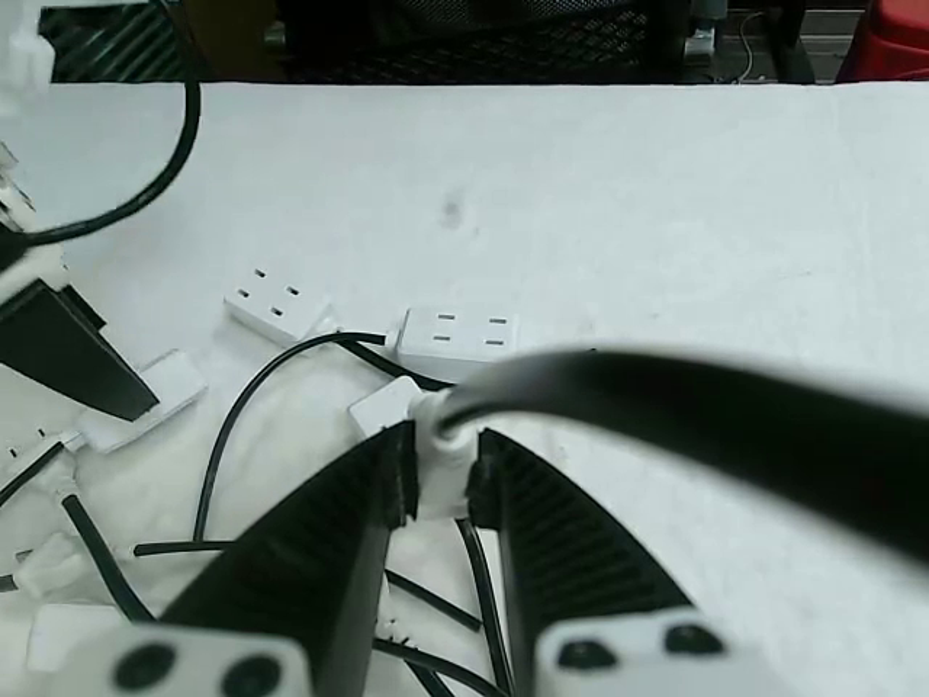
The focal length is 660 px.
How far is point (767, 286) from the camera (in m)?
0.291
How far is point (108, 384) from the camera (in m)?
0.225
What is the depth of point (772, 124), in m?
0.368
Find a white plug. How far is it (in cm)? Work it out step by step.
Pixel: (450, 341)
Endpoints: (397, 344), (517, 344)
Size in the image = 517 - 397 = 120 px
Physical size: about 5.0 cm
Depth = focal length * physical size / size in the image = 660 * 5.0 / 120 = 27.5 cm
